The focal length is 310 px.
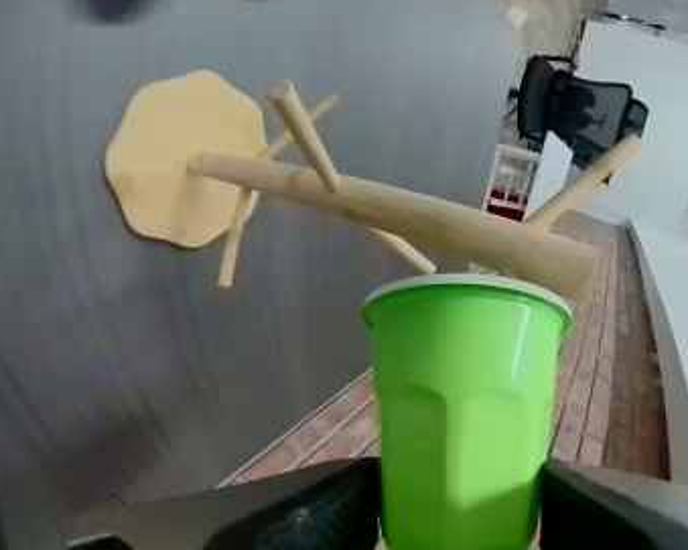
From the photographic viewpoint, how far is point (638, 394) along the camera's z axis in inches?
20.84

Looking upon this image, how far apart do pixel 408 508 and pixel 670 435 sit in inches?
32.21

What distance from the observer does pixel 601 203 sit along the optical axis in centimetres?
295.0

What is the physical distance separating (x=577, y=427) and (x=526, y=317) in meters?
0.726

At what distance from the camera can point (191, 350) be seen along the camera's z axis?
1.113ft

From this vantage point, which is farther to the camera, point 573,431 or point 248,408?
point 573,431

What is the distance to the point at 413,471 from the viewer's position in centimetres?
7.0

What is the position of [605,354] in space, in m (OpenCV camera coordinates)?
(0.836, 0.252, 0.733)

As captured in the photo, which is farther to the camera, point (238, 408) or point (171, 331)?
point (238, 408)

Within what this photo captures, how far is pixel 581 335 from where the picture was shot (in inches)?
34.19

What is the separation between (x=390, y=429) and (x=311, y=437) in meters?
0.444

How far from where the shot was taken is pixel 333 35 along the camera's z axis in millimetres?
381

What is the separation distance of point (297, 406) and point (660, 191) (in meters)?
4.474

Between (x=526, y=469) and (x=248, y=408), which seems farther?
(x=248, y=408)

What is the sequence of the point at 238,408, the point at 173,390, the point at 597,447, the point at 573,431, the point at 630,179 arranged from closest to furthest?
1. the point at 173,390
2. the point at 238,408
3. the point at 597,447
4. the point at 573,431
5. the point at 630,179

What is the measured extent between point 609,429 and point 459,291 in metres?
0.763

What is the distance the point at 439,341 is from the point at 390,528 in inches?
2.29

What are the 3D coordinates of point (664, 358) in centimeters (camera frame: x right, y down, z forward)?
(87.6, 22.2, 52.7)

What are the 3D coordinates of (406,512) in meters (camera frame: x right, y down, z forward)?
(0.013, 0.065, 0.070)

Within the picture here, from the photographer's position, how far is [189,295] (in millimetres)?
335

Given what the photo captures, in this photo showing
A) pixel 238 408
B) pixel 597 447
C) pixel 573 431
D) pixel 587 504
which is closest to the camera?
pixel 587 504

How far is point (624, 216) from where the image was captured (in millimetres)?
2776

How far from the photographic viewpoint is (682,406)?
0.353 metres
